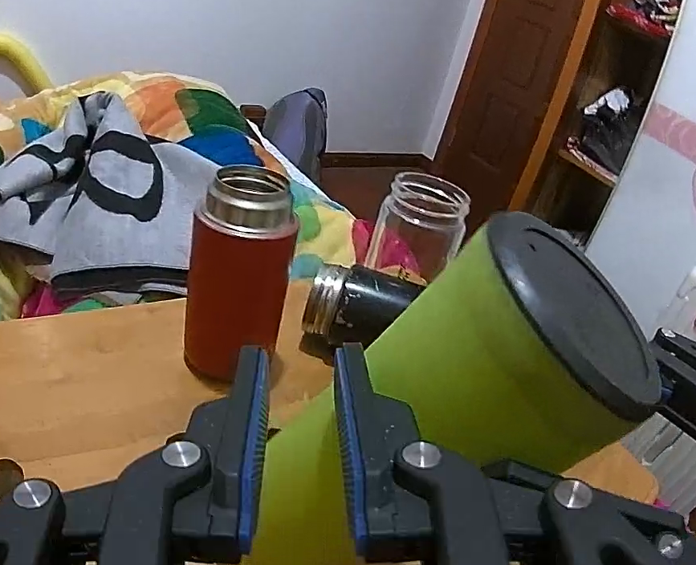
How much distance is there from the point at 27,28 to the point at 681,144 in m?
2.058

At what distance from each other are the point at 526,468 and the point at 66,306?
0.432m

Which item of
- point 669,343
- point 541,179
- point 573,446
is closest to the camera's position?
point 573,446

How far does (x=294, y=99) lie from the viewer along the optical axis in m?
1.824

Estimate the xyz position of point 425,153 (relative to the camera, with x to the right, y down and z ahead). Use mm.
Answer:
(452, -727, 2731)

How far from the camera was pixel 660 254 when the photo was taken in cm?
124.0

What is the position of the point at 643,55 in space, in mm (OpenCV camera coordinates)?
(1072, -764, 1386)

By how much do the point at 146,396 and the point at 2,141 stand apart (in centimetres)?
64.8

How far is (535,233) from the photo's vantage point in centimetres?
11.8

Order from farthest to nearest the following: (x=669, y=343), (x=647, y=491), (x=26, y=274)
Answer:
(x=26, y=274)
(x=647, y=491)
(x=669, y=343)

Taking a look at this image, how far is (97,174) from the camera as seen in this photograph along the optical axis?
490 millimetres

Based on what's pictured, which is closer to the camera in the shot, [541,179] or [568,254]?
[568,254]

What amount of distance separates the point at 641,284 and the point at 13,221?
1.515m

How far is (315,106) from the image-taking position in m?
1.815

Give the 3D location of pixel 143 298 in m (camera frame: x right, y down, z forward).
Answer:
(-0.190, 0.017, 0.432)

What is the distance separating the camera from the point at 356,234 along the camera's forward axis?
686 millimetres

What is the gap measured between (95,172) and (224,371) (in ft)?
1.087

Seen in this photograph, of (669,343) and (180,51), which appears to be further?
(180,51)

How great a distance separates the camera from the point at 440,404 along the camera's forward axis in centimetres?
11.0

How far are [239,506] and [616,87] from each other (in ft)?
6.118

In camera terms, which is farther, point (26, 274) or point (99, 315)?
point (26, 274)

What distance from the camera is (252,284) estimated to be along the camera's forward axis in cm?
26.9

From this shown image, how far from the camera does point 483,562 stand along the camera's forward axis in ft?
0.196
